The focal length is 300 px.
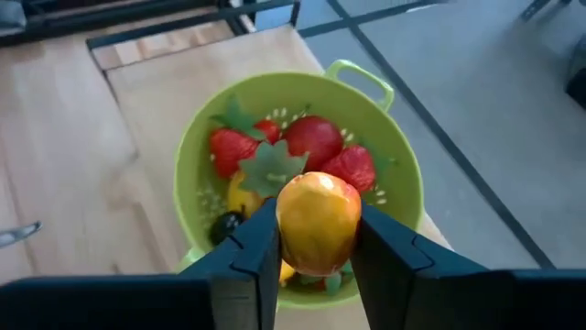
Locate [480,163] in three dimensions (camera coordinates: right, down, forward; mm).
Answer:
(1013, -2, 1591)

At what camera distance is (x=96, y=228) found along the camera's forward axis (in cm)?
34.3

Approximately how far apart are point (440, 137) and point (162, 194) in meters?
1.674

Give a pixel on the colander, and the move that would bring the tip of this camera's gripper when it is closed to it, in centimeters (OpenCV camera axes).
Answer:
(394,174), offset (5.9, -1.1, 9.2)

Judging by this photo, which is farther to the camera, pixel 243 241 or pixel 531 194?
pixel 531 194

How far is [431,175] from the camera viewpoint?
1.504 metres

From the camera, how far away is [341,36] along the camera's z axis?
5.988 feet

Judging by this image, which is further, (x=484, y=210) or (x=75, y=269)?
(x=484, y=210)

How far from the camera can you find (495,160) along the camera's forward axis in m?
1.620

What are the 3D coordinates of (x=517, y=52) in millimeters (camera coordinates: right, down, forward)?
(1586, -778, 2070)

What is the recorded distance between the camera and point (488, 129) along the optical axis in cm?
170.9

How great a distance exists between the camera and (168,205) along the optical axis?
22.3 centimetres

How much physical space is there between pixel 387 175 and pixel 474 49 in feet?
7.513

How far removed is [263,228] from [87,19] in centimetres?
53.5

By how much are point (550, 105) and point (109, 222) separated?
2.464m

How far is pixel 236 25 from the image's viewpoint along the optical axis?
1.673ft

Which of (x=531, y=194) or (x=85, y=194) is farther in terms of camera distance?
(x=531, y=194)

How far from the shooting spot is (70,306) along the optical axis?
36 millimetres

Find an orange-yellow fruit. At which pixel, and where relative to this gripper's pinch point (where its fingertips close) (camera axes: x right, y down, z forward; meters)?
(319, 223), offset (-0.002, -0.001, -0.022)
